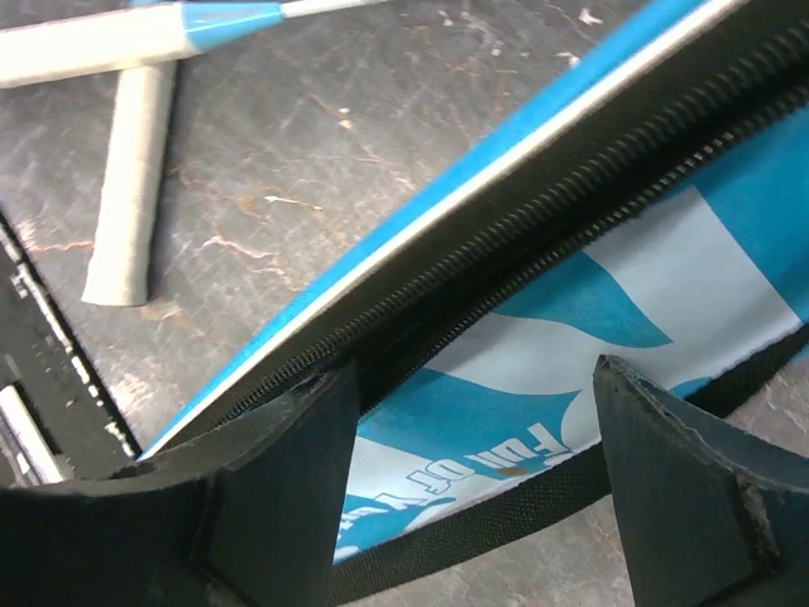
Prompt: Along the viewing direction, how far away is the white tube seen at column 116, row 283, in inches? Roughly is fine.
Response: ~12 inches

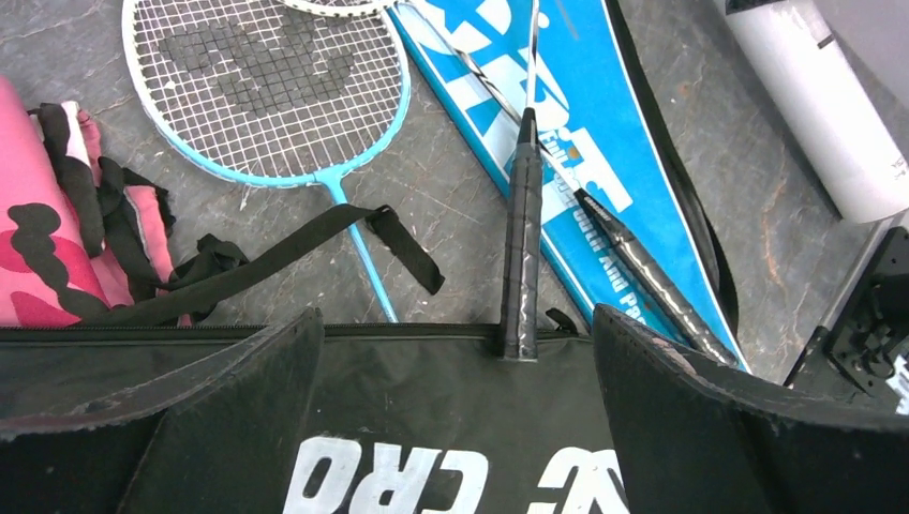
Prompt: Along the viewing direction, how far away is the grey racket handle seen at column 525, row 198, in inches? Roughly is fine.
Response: ~14 inches

